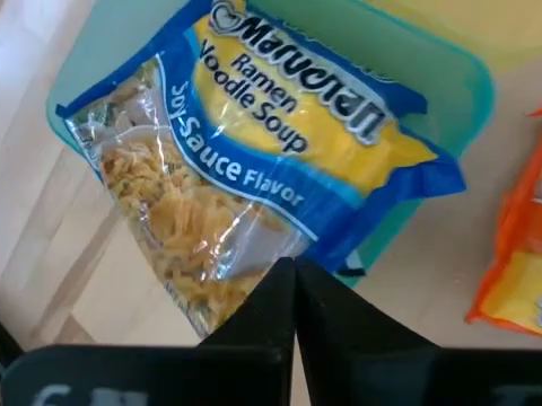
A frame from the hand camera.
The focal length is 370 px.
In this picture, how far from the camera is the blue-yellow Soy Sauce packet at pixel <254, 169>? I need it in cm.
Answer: 14.6cm
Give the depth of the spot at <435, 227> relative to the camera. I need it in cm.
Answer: 20.3cm
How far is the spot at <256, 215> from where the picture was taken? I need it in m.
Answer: 0.143m
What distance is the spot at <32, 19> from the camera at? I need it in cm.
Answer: 30.1cm
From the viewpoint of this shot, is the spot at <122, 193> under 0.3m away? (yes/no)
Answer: yes
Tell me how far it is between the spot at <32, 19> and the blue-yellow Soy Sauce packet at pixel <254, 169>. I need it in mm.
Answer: 289mm
